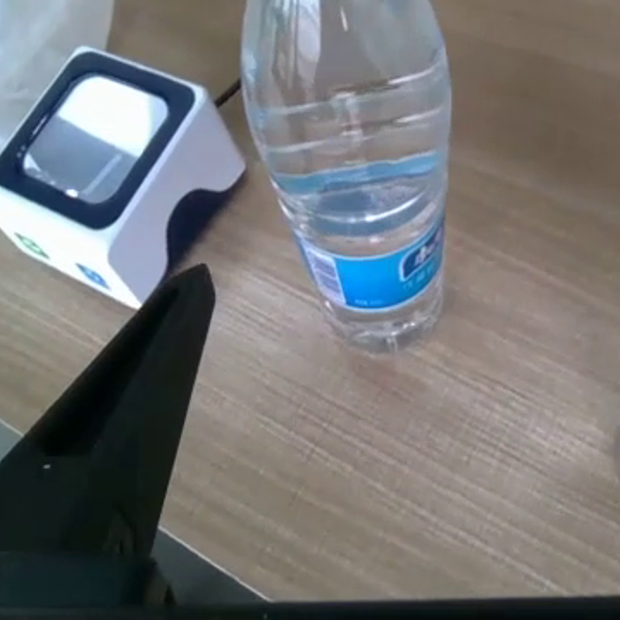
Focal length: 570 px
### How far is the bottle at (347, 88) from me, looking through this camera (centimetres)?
Roughly 14.7 cm

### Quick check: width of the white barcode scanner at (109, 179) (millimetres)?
Roughly 109 mm

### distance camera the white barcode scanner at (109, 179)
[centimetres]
Roughly 28.7 cm

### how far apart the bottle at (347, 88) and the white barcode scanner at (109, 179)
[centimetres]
Roughly 19.2 cm

